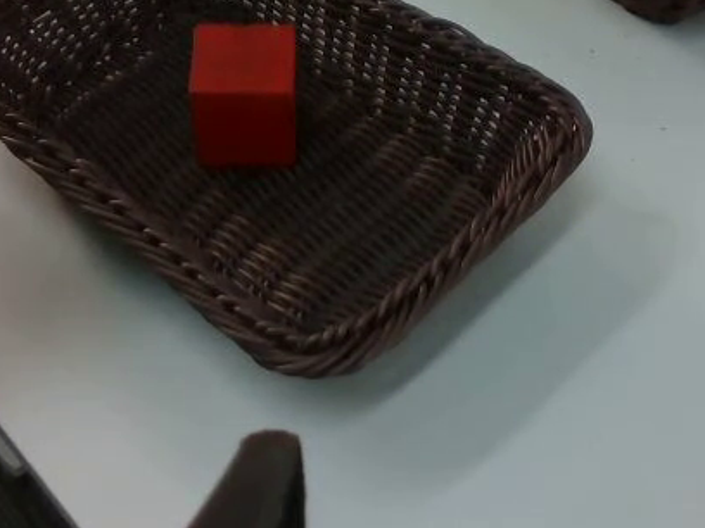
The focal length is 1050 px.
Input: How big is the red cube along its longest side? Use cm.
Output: 6.6
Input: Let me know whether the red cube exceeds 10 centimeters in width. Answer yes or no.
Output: No.
